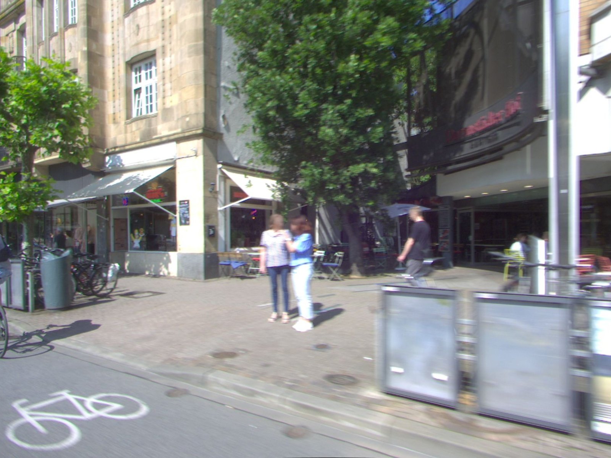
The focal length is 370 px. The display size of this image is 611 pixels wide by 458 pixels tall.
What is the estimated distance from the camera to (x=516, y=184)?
1035 cm

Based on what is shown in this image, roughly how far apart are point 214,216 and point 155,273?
307 centimetres

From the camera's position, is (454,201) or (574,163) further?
(454,201)

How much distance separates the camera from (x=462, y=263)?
14950mm

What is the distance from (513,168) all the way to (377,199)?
369cm

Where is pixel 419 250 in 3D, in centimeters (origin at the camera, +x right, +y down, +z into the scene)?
(205, 37, 660)

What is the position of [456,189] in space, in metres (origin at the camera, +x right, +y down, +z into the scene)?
(5.07, -1.26, 12.34)

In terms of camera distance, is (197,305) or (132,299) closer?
(197,305)

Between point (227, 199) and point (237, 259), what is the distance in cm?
192

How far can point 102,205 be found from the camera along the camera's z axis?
14.5 m

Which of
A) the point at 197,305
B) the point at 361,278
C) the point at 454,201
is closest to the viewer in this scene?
the point at 197,305

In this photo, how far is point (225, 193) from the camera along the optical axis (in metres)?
12.1

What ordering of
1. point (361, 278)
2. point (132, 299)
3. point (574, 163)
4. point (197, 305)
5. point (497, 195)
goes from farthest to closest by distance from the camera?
point (497, 195) → point (361, 278) → point (132, 299) → point (197, 305) → point (574, 163)

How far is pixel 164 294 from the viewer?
8910 mm

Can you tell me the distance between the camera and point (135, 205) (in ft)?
44.7

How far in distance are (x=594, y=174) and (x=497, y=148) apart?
226 cm

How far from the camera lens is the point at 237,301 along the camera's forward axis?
7.82m

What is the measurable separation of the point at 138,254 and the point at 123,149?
3.64m

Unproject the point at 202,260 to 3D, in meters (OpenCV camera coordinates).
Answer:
(-3.06, 0.92, 11.38)

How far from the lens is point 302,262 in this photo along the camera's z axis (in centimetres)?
545

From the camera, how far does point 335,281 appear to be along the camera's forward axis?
1046cm

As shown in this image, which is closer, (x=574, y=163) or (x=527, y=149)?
(x=574, y=163)

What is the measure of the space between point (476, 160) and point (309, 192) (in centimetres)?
467
